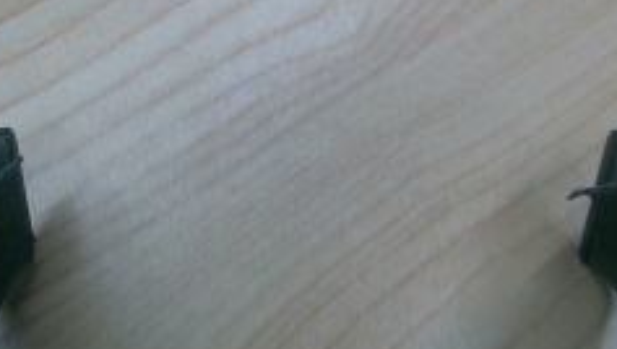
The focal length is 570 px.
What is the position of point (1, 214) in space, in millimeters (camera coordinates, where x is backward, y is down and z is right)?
(-73, 5, -42)

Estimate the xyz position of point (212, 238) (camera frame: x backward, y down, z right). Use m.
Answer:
(-0.096, 0.011, -0.017)

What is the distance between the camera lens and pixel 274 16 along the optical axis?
0.113 meters

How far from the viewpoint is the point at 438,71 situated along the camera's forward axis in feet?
0.366

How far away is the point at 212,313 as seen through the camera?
92 mm

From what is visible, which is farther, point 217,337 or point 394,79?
point 394,79

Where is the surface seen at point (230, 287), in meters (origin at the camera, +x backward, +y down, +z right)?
(-0.093, 0.019, -0.013)

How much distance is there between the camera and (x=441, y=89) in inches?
4.34

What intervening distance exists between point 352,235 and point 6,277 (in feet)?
0.179

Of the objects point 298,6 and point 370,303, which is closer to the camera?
point 370,303

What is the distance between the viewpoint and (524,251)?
0.100m

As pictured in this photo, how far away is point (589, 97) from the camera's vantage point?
0.367 ft

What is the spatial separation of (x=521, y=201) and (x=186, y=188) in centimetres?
5.9

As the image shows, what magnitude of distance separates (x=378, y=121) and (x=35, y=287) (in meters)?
0.067

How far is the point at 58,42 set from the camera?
10.8cm

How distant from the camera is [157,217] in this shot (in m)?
0.097

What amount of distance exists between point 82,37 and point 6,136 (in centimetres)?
3.8

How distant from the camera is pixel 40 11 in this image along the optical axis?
0.110 metres

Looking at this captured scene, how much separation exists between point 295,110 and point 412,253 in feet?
0.110
